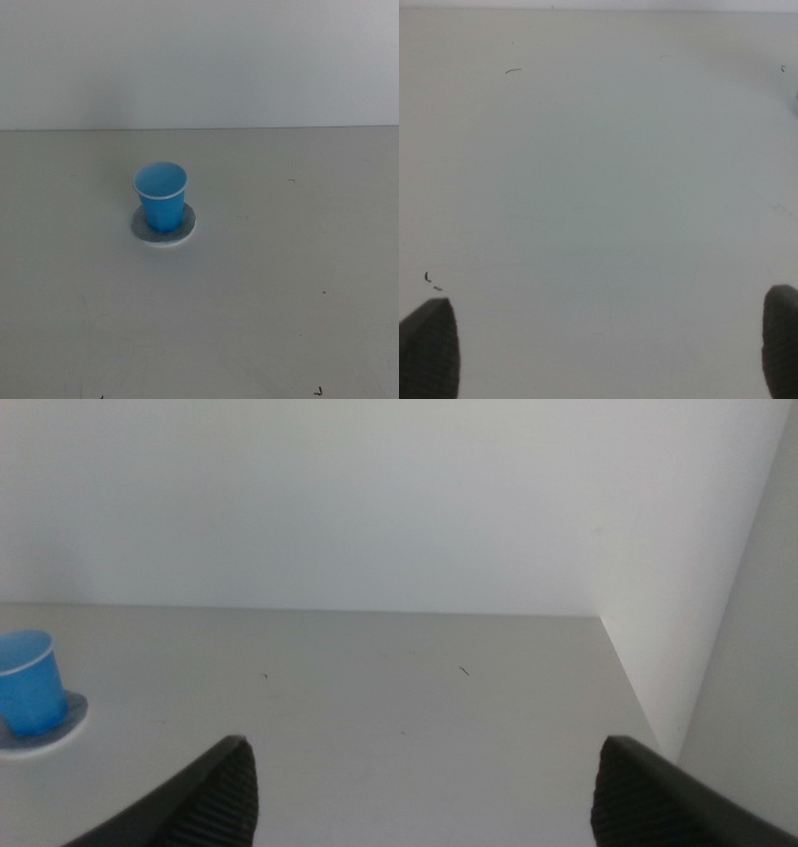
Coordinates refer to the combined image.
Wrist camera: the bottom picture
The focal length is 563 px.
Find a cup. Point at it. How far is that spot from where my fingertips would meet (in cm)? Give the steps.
Where the fingertips would meet: at (431, 772), depth ≈ 11.9 cm
Cup: at (30, 685), depth ≈ 46.7 cm
Forward = object depth - fingertip depth = 46.7 - 11.9 = 34.8 cm
Right of the fingertips ≈ -31.1 cm
Down from the fingertips ≈ 2.0 cm
Total distance = sqrt(forward^2 + right^2 + down^2) = sqrt(34.8^2 + (-31.1)^2 + 2.0^2) = 46.7 cm
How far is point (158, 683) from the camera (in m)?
0.58
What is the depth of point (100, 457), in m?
0.62
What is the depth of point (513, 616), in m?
0.70
